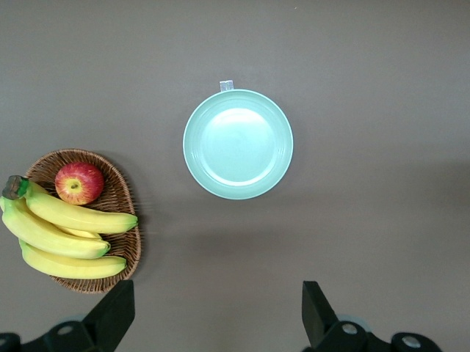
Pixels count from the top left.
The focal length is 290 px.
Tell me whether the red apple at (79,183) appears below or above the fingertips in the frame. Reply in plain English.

In the frame, the red apple at (79,183) is above the fingertips.

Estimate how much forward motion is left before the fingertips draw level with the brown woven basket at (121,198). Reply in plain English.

The axial distance from the jaws to the brown woven basket at (121,198) is 36.6 cm.

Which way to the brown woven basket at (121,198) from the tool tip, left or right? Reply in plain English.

The side of the gripper that the brown woven basket at (121,198) is on is the left.

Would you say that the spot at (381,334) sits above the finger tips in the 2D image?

No.

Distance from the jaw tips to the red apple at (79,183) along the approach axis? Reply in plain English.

The along-axis distance from the fingertips to the red apple at (79,183) works out to 31.7 cm.

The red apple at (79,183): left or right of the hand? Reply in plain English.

The side of the gripper that the red apple at (79,183) is on is the left.

